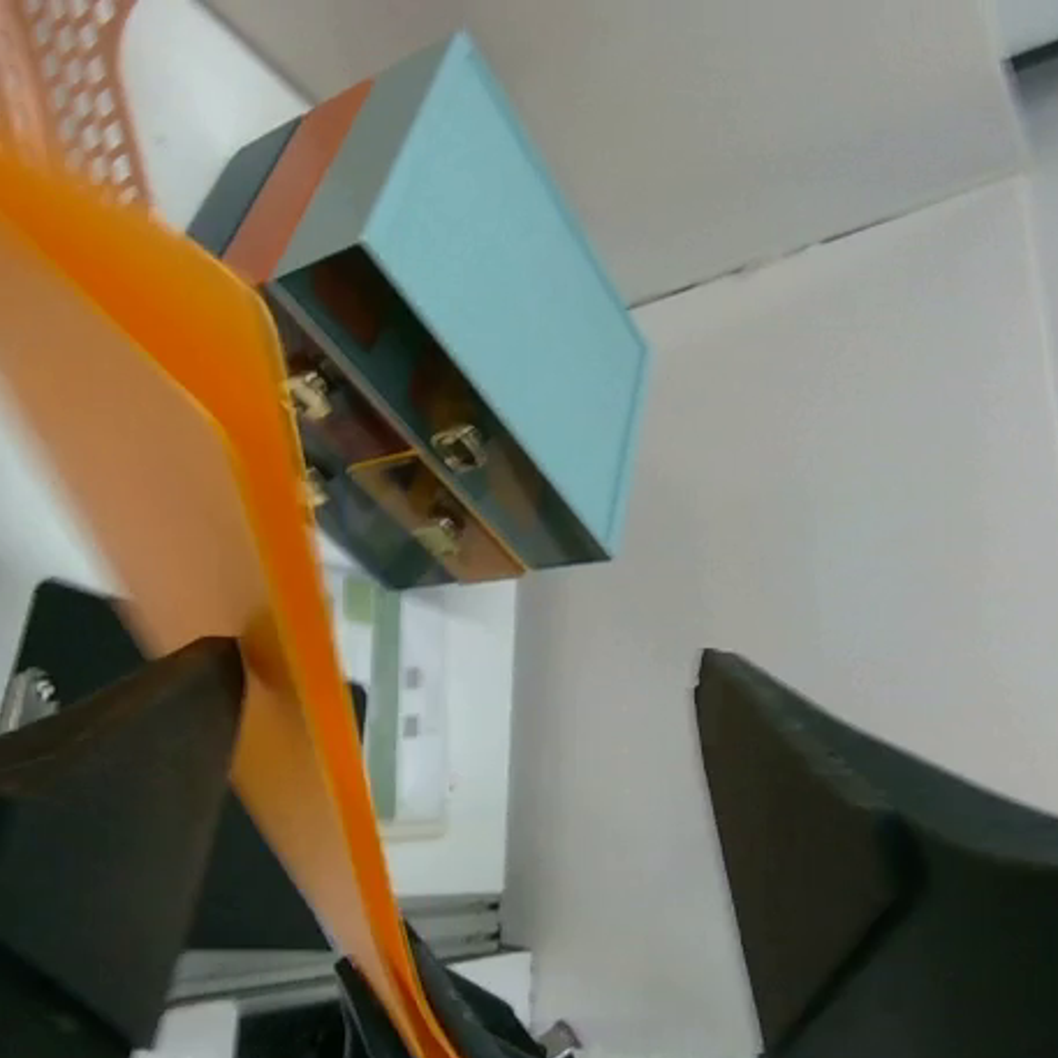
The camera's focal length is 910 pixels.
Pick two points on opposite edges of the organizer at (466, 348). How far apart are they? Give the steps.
True span ≈ 39.3 cm
Edges: (315, 110), (551, 566)
Apparent span = √((551 − 315)² + (566 − 110)²) = 513 px
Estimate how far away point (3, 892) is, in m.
0.079
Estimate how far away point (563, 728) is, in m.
1.010
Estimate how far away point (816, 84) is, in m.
0.793
